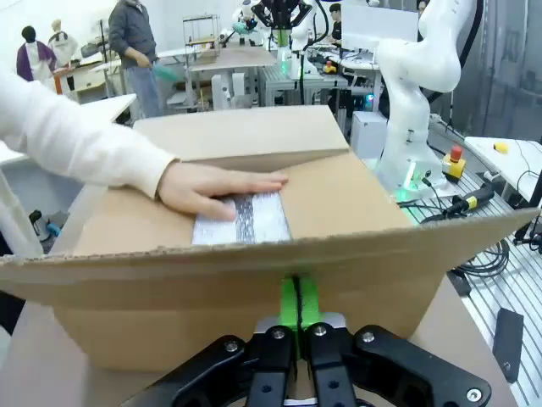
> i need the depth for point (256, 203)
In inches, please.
14.3 inches
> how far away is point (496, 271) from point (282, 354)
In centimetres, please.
64.5 centimetres
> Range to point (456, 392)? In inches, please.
2.6 inches
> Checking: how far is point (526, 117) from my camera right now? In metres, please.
2.241 metres
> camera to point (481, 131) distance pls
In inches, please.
113.8 inches
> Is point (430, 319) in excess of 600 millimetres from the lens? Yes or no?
no
